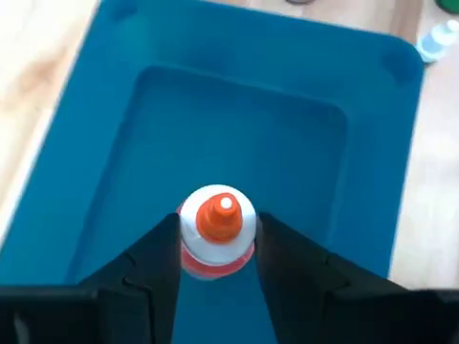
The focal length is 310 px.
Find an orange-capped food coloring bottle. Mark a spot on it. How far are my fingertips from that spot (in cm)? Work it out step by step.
Where the fingertips would meet: pixel (221, 229), depth: about 11.0 cm
Orange-capped food coloring bottle: pixel (216, 213), depth: about 9.5 cm
Forward = object depth - fingertip depth = 9.5 - 11.0 = -1.5 cm
Right of the fingertips: about -0.3 cm
Down from the fingertips: about -0.7 cm
Straight-line distance = sqrt(forward^2 + right^2 + down^2) = sqrt((-1.5)^2 + (-0.3)^2 + (-0.7)^2) = 1.7 cm
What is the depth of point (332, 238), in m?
0.204
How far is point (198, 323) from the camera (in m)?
0.205
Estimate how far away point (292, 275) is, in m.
0.073
